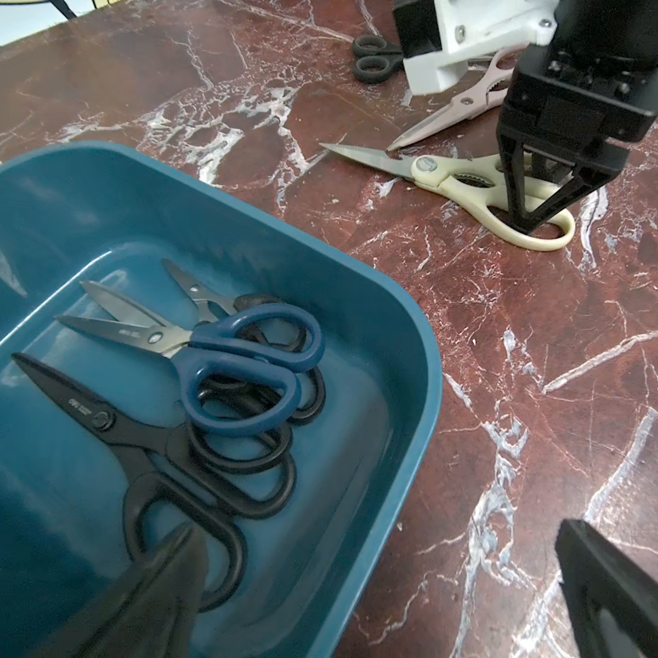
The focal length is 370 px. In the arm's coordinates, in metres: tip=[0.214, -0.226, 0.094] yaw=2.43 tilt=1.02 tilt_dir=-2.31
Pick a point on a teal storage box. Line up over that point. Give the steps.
Teal storage box: pixel (423, 352)
Where the gripper would land: (378, 539)
Offset right in the image ≈ 0.018 m
Offset up in the image ≈ 0.060 m
Image right, in the arm's axes = (cos(yaw), sin(yaw)) = (cos(2.43), sin(2.43)) = (-0.757, 0.653)
Image up, in the arm's axes = (-sin(yaw), cos(yaw)) = (-0.653, -0.757)
Move = offset right × image right + offset up × image up = 0.018 × (-0.757, 0.653) + 0.060 × (-0.653, -0.757) = (-0.053, -0.034) m
Target = tip + move = (0.214, -0.226) + (-0.053, -0.034) = (0.161, -0.260) m
Length of the move = √((-0.053)² + (-0.034)²) = 0.063 m
Lined up already (within 0.02 m)? 0.063 ≥ 0.02, so no
